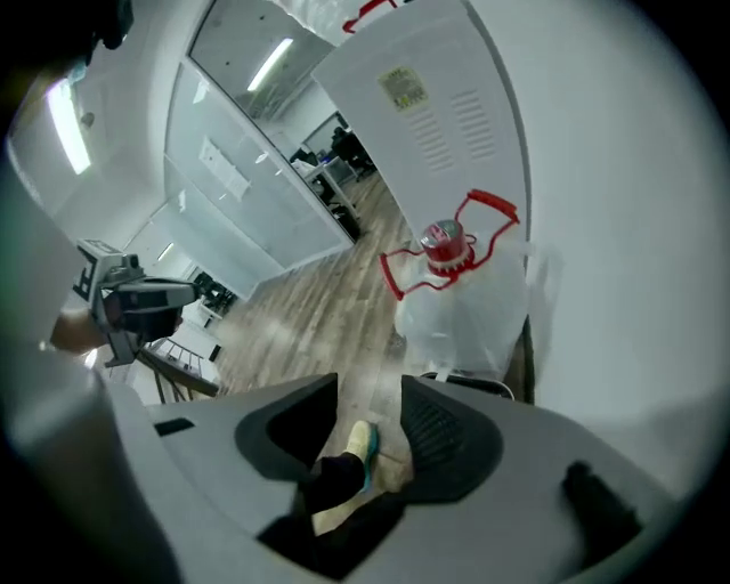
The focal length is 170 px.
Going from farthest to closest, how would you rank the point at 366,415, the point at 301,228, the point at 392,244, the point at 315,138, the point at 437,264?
the point at 315,138, the point at 301,228, the point at 392,244, the point at 366,415, the point at 437,264

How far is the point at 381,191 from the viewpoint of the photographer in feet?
7.50

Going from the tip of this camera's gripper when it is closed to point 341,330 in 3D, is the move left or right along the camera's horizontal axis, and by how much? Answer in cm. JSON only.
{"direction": "left", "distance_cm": 16.9}

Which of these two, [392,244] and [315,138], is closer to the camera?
[392,244]

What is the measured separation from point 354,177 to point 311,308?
4190 mm

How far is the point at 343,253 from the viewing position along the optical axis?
162.3cm

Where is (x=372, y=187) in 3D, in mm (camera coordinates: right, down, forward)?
(22, -1796, 2696)

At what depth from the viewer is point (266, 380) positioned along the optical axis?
111.6 cm

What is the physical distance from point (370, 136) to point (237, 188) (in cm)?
183.8

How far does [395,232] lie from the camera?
4.403ft

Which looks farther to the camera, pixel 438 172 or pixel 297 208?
pixel 297 208

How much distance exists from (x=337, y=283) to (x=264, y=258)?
163.5 centimetres

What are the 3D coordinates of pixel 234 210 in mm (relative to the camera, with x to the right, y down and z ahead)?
(-1581, -941, 1571)

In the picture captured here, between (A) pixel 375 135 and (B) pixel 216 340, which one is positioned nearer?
(A) pixel 375 135

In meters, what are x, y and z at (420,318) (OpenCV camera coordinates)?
(0.084, 0.046, 0.285)

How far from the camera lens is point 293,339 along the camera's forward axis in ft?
4.01

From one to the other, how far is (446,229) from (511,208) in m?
0.09

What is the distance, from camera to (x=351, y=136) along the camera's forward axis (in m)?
2.77

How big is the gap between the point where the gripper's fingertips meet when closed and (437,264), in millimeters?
193

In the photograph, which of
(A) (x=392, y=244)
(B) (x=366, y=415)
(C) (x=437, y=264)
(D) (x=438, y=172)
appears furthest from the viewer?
(A) (x=392, y=244)

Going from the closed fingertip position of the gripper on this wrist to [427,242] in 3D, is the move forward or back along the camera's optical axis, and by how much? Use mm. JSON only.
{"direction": "forward", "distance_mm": 122}

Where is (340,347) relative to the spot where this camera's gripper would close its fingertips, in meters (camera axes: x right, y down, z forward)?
(-0.164, 0.257, 0.817)

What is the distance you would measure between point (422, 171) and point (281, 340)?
148.7 cm

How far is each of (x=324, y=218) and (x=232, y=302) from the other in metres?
4.18

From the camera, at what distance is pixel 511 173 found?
0.23m

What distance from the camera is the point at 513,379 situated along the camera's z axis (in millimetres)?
409

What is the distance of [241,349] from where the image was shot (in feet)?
5.67
